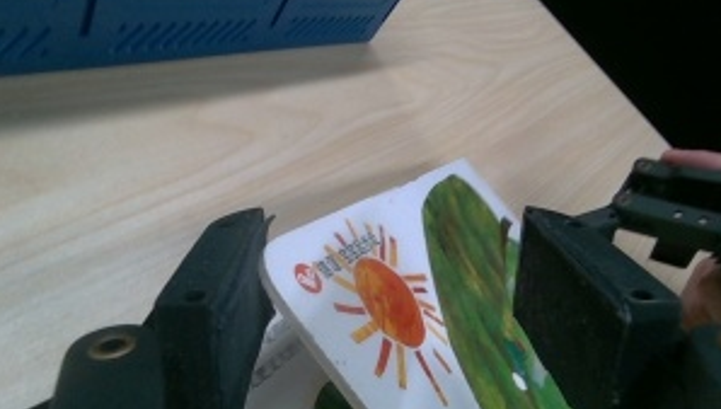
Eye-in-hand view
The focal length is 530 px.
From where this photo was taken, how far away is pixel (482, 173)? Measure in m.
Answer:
Depth: 0.290 meters.
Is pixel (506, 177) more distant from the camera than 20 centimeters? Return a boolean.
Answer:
True
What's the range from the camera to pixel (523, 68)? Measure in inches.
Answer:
Looks like 16.1 inches.
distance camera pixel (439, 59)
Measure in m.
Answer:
About 0.338 meters from the camera.
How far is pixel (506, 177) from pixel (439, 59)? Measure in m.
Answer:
Somewhere around 0.092 meters.
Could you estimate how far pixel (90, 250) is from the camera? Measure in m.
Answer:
0.148 meters from the camera.
